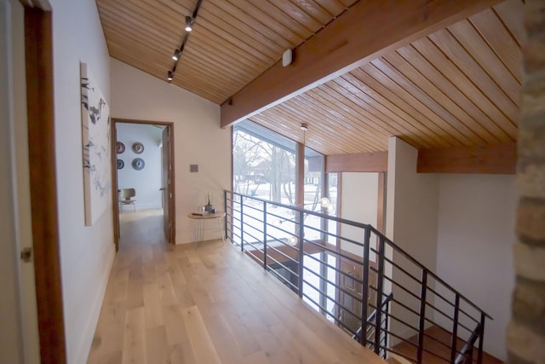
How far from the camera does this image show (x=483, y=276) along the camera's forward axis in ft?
13.9

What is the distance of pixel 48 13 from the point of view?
1.25m

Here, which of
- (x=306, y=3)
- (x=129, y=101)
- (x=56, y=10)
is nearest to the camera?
(x=56, y=10)

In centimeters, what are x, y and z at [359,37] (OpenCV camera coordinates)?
(58, -96, 181)

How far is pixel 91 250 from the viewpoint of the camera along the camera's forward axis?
7.20 feet

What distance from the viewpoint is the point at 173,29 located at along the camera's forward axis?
8.96 ft

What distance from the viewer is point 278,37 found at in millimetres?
2406

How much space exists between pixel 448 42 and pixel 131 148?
7720 mm

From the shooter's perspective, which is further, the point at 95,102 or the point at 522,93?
the point at 95,102

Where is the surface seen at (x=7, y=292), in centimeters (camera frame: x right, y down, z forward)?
(-113, 47, 117)

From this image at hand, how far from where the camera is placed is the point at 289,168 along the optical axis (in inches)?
241

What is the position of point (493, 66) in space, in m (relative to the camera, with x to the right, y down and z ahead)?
(1.73, -0.90, 2.14)

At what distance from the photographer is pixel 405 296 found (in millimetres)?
4457

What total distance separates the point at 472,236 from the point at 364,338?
3.45m

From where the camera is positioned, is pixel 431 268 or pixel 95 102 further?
pixel 431 268

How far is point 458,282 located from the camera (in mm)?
4527

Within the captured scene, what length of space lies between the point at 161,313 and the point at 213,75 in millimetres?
2801

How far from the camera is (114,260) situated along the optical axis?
3.62 metres

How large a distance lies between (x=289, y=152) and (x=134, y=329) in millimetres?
4598

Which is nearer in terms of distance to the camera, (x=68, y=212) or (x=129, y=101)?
(x=68, y=212)

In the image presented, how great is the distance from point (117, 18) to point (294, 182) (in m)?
4.29

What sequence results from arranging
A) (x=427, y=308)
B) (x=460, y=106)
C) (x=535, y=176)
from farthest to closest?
1. (x=427, y=308)
2. (x=460, y=106)
3. (x=535, y=176)

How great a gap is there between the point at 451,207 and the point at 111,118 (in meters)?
5.49
